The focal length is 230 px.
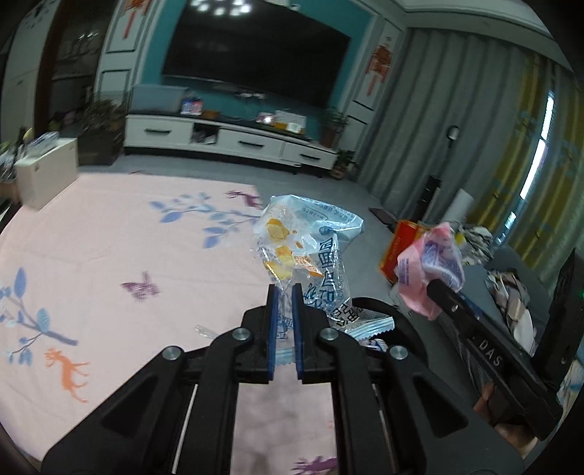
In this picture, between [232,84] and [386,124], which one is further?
[386,124]

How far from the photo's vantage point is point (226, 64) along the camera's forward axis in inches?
61.16

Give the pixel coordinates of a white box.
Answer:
[47,175]

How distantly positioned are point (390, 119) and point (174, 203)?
266.9 cm

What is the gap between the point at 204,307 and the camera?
0.998 ft

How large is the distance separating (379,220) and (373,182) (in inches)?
30.32

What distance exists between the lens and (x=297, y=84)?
6.149 feet

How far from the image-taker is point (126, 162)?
147.5cm

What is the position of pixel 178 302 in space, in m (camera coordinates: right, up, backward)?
(-0.154, -0.098, -0.294)

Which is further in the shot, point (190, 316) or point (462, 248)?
point (462, 248)

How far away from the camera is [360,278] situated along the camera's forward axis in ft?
3.88

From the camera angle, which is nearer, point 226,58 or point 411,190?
point 226,58

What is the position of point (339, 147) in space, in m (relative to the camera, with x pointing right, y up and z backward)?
(0.685, 1.058, -2.507)

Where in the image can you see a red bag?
[402,249]

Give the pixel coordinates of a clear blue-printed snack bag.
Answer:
[307,252]

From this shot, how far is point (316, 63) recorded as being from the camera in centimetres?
175.9

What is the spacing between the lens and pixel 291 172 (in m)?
2.24

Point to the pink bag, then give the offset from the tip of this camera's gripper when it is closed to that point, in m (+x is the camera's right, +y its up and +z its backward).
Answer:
(427,270), offset (0.117, 0.006, -0.022)

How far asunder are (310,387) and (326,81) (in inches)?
98.08

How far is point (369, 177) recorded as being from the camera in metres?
2.59

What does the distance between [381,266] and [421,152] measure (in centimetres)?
145.2
